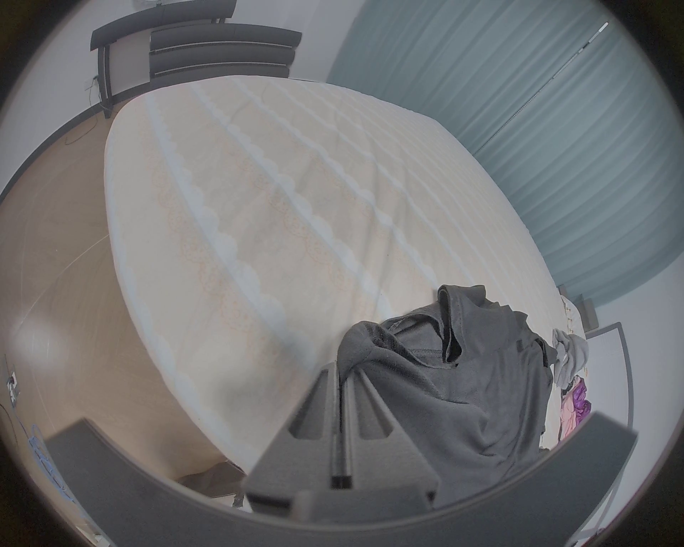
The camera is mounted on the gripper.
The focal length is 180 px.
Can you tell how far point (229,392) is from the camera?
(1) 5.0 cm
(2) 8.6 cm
(2)
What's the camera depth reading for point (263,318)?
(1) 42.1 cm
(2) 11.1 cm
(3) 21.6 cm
(2)
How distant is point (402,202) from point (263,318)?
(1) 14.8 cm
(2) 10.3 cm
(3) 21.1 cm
(3)
